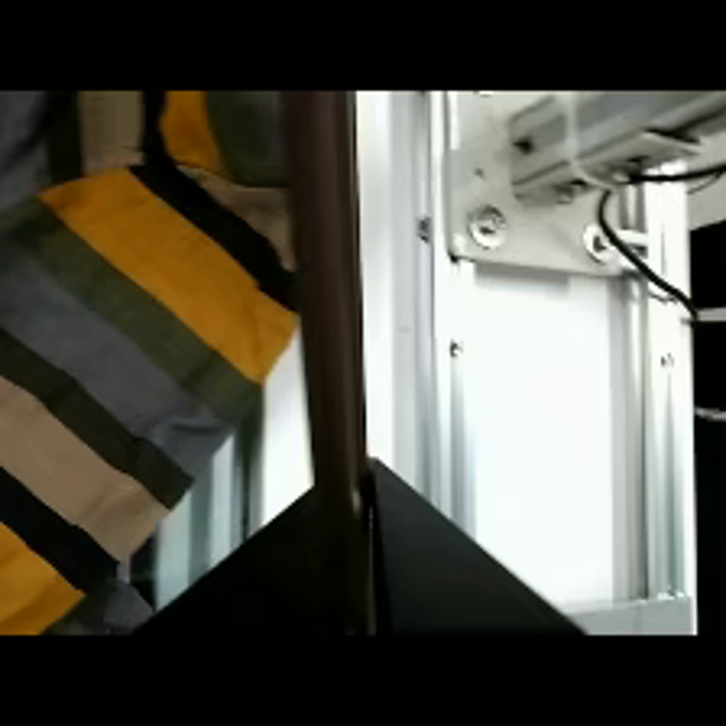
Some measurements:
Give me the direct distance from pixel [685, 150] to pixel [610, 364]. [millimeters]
Around 125mm.
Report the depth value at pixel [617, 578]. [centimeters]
Estimated at 37.4cm.
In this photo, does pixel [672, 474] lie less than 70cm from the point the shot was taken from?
Yes.
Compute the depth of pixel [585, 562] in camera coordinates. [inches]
The depth is 14.5in.
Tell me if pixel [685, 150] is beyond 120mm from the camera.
Yes.
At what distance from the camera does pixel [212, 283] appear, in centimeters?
The depth is 28.1cm.
